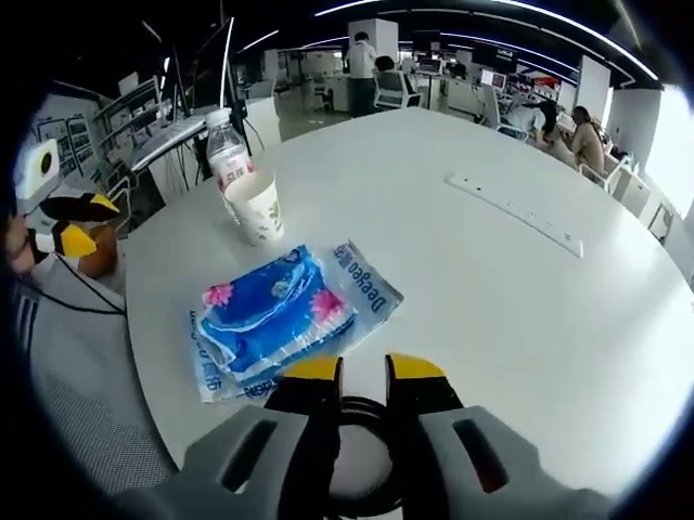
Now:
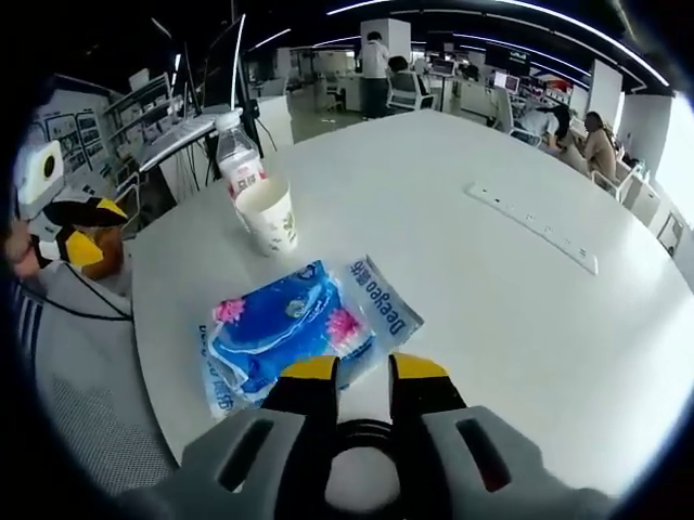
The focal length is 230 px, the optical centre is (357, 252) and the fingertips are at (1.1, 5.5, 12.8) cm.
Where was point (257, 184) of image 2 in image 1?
[245, 177]
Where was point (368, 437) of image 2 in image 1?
[353, 414]
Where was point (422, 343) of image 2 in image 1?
[404, 321]
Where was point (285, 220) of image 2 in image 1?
[271, 209]
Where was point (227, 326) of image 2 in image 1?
[216, 309]
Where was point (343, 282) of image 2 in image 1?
[325, 263]
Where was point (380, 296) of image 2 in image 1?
[361, 275]
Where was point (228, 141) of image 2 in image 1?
[217, 137]
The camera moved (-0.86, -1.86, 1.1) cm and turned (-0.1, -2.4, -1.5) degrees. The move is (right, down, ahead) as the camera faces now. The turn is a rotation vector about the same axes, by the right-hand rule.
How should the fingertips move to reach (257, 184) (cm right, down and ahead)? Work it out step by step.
Same point in image 1: (245, 177)
Lens distortion: too large to triangulate
Depth ~ 25.8 cm
Right of the camera ~ -12.4 cm
Down from the camera ~ -8.5 cm
From the fingertips = (right, down, depth) - fingertips = (-12.4, -8.5, 25.8) - (1.1, 5.5, 12.8) = (-13.5, -14.0, 13.0) cm
Between the fingers? no
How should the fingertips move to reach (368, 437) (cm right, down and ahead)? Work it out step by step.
Same point in image 1: (353, 414)
Lens distortion: too large to triangulate
Depth ~ 13.6 cm
Right of the camera ~ 0.8 cm
Down from the camera ~ 14.4 cm
From the fingertips = (right, down, depth) - fingertips = (0.8, 14.4, 13.6) - (1.1, 5.5, 12.8) = (-0.3, 8.9, 0.8) cm
Between the fingers? no
